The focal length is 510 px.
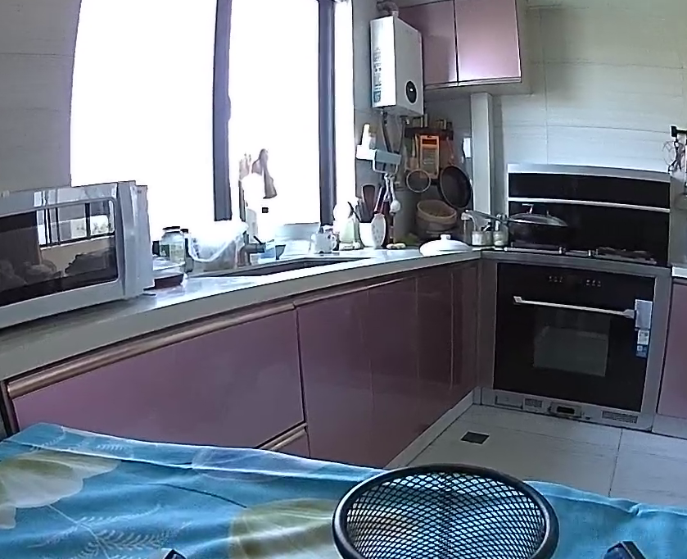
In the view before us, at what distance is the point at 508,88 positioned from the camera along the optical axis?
2653 mm

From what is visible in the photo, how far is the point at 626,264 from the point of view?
2008 mm

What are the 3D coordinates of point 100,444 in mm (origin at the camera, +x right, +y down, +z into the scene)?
(-270, 162, 483)

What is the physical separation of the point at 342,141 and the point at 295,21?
2.293 feet

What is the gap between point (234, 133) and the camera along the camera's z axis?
204.0 centimetres

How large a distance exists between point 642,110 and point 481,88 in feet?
3.01

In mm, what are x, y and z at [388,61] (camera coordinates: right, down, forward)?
(207, -1185, 2522)

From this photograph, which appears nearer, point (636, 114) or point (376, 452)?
point (376, 452)

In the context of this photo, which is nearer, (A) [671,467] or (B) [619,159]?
(A) [671,467]

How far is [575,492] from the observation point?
327 mm

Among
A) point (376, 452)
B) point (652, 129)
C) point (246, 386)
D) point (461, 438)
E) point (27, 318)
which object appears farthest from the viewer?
point (652, 129)

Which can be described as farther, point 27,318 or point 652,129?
point 652,129

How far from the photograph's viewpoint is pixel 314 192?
2.57m

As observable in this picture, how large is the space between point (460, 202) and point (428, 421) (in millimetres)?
1425

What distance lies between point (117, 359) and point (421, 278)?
127.9 centimetres

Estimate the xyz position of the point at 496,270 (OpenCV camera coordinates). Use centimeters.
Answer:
(73.1, -5.9, 236.4)

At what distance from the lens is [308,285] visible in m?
1.28

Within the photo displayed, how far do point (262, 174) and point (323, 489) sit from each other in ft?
4.46

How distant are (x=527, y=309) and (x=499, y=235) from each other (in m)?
0.56

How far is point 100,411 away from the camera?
771 mm

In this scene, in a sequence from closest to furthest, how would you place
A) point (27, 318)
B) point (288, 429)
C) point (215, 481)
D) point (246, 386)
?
1. point (215, 481)
2. point (27, 318)
3. point (246, 386)
4. point (288, 429)

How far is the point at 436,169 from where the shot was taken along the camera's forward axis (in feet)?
9.49

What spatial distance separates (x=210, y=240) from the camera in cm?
168.0
